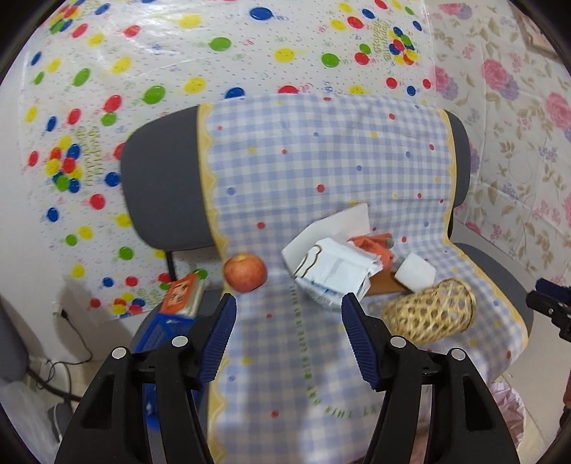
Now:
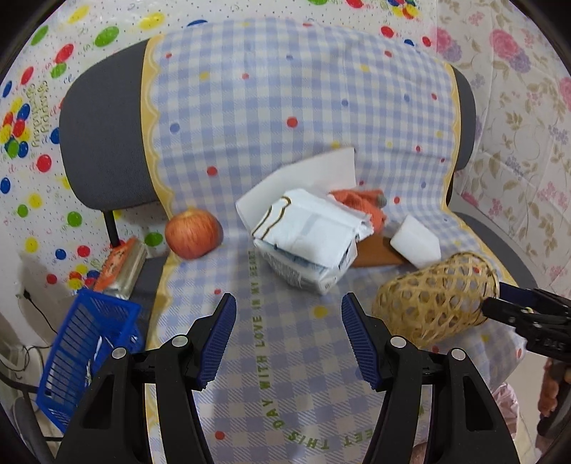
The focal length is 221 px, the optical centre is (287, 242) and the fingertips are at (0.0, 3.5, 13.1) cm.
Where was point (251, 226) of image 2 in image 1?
[293, 268]
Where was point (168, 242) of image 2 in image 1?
[227, 278]
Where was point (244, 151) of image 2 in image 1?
[285, 211]
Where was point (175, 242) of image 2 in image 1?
[234, 278]
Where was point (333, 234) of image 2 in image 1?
[352, 272]
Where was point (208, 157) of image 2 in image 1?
[258, 215]
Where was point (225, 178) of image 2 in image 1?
[271, 231]
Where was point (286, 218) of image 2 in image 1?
[319, 261]
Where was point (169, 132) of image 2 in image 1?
[226, 194]
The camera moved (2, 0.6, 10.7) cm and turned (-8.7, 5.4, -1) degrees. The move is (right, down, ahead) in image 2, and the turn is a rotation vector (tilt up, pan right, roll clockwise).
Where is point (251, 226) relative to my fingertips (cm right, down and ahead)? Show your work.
Same point in image 1: (293, 268)
Lens distortion: small
Corrected for the turn = (293, 268) rotated by (8.7, -5.4, 1) degrees = (272, 234)
Parallax in x = 272 − 251 = 21 px
Pixels from centre = 272 − 287 = -15 px
Depth = (focal length × move right − pixels from centre × move ahead) ÷ parallax = (221 × 2 − (-15) × 10.7) ÷ 21 = (442 − (-160.5)) ÷ 21 = 602.5 ÷ 21 = 28.7 cm
Right of the camera = (x − centre x) × depth ÷ focal length = (251 − 287) × 28.7 ÷ 221 = -4.7 cm
Down from the camera = (y − centre y) × depth ÷ focal length = (226 − 242) × 28.7 ÷ 221 = -2.1 cm
From the fingertips = (right, down, depth) − fingertips = (-4.7, -2.1, 28.7) − (0.0, 3.5, 13.1) = (-4.7, -5.6, 15.6) cm
Would closing now pinch that exact spot? no
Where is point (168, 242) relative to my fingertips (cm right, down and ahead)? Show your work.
Same point in image 1: (227, 278)
Lens distortion: too large to triangulate
Estimated depth ≈ 28.4 cm
Right of the camera ≈ -17.1 cm
Down from the camera ≈ -0.1 cm
From the fingertips = (right, down, depth) − fingertips = (-17.1, -0.1, 28.4) − (0.0, 3.5, 13.1) = (-17.1, -3.6, 15.3) cm
Would closing now pinch that exact spot? no
